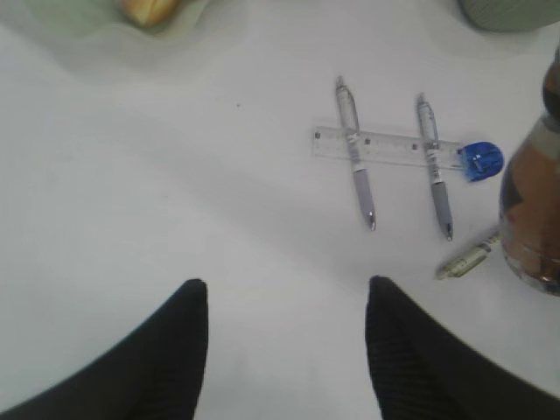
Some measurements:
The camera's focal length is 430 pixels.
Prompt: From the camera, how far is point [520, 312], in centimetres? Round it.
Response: 41 cm.

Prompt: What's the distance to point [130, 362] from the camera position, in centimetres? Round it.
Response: 8 cm.

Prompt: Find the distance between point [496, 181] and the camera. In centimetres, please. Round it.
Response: 44 cm.

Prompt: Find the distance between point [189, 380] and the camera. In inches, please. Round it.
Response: 4 in.

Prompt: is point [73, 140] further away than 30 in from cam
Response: No.

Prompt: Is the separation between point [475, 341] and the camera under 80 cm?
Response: Yes.

